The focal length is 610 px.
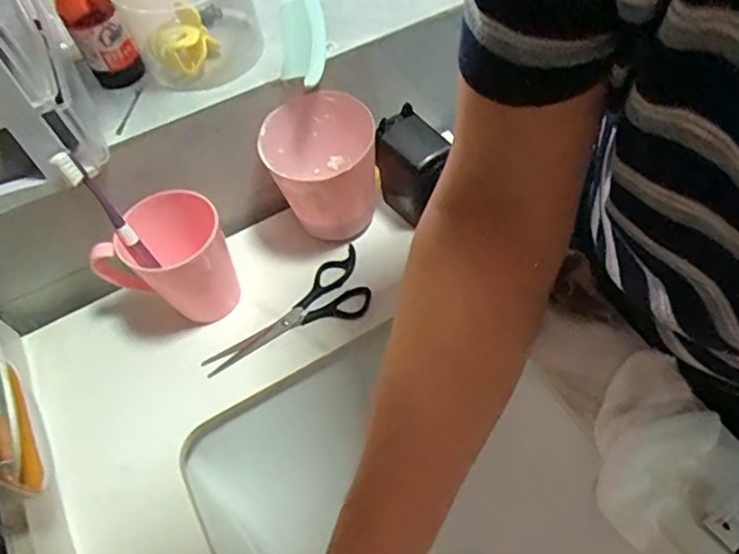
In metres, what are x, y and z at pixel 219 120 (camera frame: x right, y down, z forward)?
(-0.133, -0.140, 0.560)

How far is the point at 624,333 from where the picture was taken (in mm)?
532

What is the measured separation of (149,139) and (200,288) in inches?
5.57

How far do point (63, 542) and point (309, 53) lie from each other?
1.476 feet

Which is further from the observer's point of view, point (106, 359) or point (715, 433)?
point (106, 359)

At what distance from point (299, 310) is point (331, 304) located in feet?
0.10

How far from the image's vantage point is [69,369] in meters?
0.57

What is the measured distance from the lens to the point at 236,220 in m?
0.65

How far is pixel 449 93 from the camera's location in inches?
26.85

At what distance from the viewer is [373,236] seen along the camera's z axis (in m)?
0.63

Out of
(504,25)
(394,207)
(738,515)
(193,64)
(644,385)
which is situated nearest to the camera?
(504,25)

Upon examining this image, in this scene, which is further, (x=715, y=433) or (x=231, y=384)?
(x=231, y=384)

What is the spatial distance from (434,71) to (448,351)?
0.40 m

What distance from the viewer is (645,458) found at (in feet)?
1.45

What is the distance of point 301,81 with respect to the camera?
22.12 inches

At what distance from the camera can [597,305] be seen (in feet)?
1.76

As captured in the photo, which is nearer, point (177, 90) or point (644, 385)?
point (644, 385)

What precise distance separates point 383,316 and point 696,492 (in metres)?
0.30

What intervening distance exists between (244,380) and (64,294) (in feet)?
0.72

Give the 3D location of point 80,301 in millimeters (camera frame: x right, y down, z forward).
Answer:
(-298, 26, 654)

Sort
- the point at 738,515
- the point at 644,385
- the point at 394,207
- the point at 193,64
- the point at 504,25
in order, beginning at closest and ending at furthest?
the point at 504,25 < the point at 738,515 < the point at 644,385 < the point at 193,64 < the point at 394,207

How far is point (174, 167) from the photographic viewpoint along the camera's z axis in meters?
0.57

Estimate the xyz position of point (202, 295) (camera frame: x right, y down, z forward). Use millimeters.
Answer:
(-157, 18, 591)
